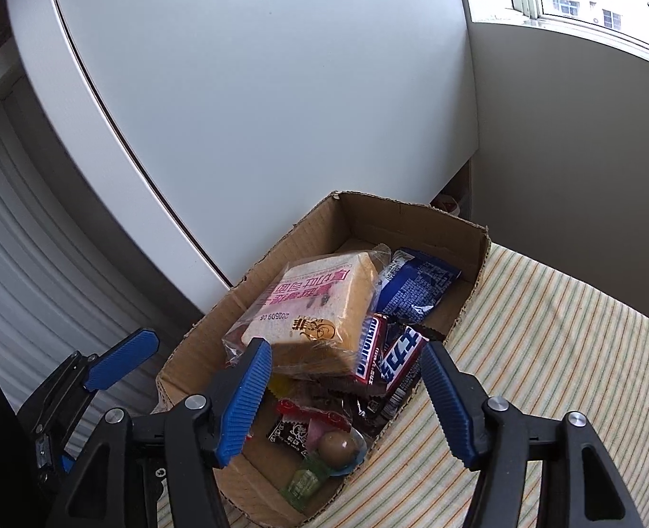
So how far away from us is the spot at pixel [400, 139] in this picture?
Approximately 39.8 centimetres.
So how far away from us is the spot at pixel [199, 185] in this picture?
Approximately 23.6 centimetres.
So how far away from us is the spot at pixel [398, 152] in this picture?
Approximately 40.6 centimetres.
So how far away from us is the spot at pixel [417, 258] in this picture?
Approximately 25.5 centimetres.
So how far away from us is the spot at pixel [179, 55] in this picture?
Approximately 17.0 centimetres.
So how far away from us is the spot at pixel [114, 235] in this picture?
Approximately 29.4 centimetres.
